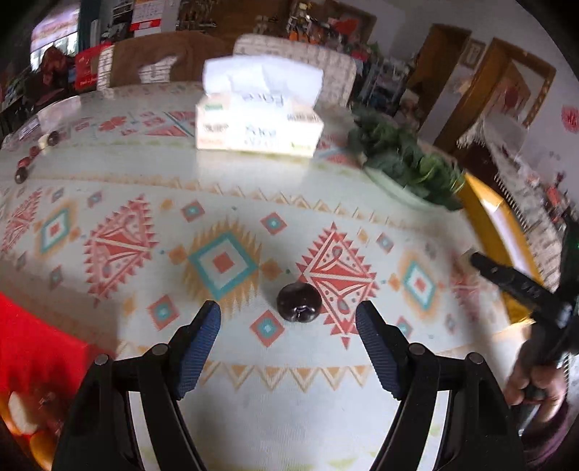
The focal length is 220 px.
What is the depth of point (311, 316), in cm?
13.6
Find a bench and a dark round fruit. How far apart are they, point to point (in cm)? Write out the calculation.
Bench: at (253, 391), depth ≈ 11.4 cm
Dark round fruit: at (299, 302), depth ≈ 13.2 cm
Gap in the image plane ≈ 6.2 cm
Depth gap = 13.2 - 11.4 = 1.8 cm
Straight-line distance = √(gap in the image plane² + depth gap²) = √(6.2² + 1.8²) = 6.5 cm
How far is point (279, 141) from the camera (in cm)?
23.1
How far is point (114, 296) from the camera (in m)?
0.120
